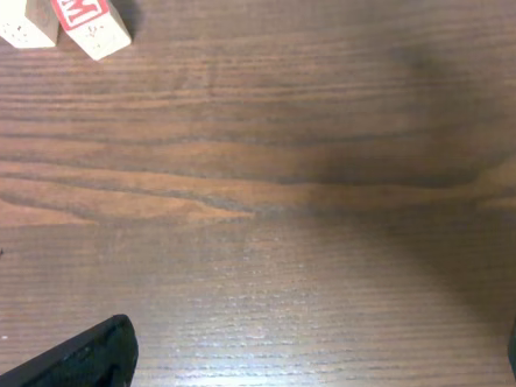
Does the TCP fall short of the small cream wooden alphabet cube at (21,19) after 0.5 metres along its heading?
No.

To center the small cream wooden alphabet cube at (21,19) on the gripper's axis, what sideways and vertical motion is required? Use a full sentence.
In the wrist camera view, aligning the jaws with the small cream wooden alphabet cube at (21,19) takes a move of 0.189 metres to the left and 0.082 metres up.

